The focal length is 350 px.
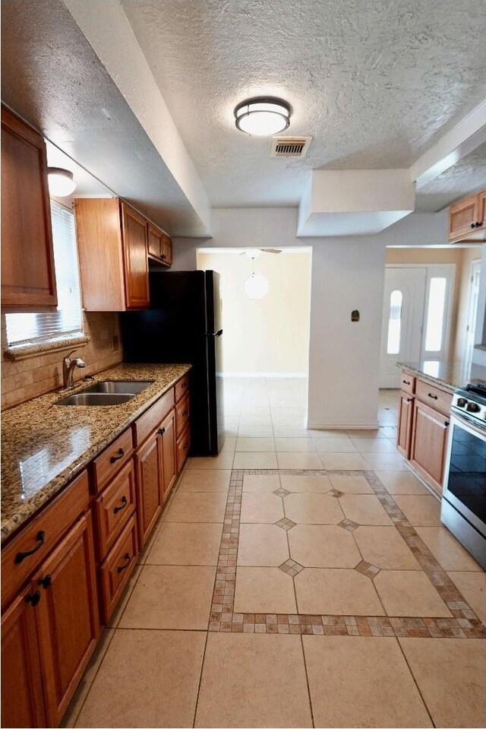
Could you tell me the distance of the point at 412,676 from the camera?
1393 mm

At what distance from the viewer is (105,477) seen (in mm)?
1483

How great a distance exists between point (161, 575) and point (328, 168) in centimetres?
305

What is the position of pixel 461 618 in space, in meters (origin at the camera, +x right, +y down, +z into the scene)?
(1.04, 1.21, 1.65)

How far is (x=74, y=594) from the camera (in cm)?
123

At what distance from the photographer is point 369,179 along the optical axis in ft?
9.07

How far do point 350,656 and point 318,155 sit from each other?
9.66ft

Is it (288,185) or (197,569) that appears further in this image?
(288,185)

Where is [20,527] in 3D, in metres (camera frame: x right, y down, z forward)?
(-0.60, 0.44, 0.94)

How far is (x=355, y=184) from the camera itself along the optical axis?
2777 mm

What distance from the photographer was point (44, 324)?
7.02ft

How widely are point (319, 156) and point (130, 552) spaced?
9.31 ft

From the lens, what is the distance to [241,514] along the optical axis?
2.48m

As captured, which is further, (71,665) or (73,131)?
(73,131)

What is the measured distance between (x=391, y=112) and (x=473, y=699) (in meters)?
2.78

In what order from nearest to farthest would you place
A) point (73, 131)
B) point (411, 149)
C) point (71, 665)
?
point (71, 665) → point (73, 131) → point (411, 149)

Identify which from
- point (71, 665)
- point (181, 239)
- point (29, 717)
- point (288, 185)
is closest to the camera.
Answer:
point (29, 717)

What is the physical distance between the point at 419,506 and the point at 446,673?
1267mm

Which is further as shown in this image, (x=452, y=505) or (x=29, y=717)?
(x=452, y=505)

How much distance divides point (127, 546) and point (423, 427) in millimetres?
2358

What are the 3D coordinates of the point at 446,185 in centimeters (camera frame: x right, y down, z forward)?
(165, -146, 282)

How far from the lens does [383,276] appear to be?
386 centimetres

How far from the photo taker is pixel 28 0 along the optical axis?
865mm
